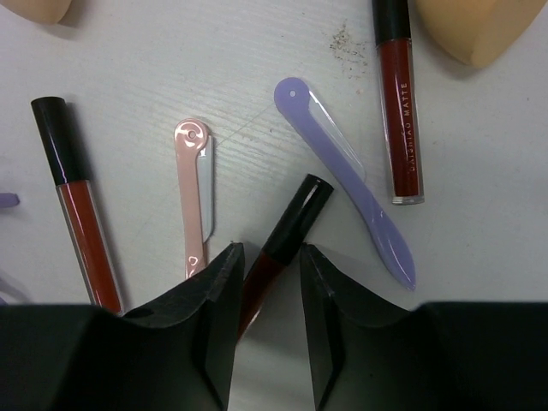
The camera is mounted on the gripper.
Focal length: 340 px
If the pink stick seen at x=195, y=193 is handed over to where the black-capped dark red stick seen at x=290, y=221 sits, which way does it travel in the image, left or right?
right
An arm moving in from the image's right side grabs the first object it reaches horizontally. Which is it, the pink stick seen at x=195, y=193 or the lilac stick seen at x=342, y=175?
the lilac stick
